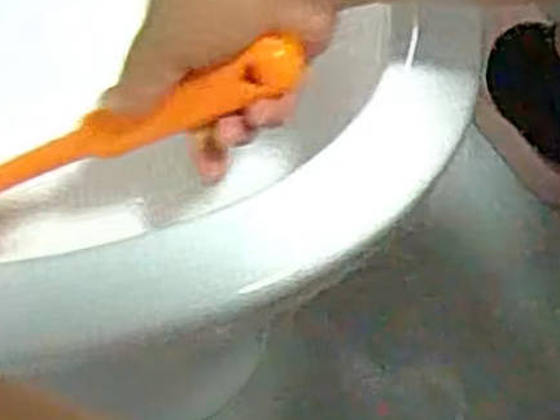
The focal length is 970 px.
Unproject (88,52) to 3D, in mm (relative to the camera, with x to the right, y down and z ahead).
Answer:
(-129, -106, 651)

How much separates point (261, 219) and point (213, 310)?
1.74 inches

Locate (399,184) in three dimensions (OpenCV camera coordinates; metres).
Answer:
(0.051, -0.011, 0.408)

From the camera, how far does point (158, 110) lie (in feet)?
1.471

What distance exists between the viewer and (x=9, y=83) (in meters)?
0.654

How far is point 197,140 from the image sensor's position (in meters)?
0.464

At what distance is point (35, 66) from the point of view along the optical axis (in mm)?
655

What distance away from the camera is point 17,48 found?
2.132 feet

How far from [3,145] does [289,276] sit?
13.51 inches

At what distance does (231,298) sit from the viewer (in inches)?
15.24

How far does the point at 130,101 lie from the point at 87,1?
0.213 m

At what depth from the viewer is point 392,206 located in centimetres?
40.3

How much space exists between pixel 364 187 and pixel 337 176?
0.013m

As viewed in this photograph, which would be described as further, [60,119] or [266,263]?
[60,119]

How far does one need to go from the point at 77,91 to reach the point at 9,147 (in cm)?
6.0

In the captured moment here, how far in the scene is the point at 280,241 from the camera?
1.303 feet

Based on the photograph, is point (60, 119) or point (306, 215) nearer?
point (306, 215)

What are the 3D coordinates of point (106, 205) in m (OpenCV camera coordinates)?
(-0.112, -0.003, 0.623)

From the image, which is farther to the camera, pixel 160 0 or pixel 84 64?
pixel 84 64

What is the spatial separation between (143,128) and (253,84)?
6.9cm

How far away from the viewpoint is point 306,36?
1.372 ft
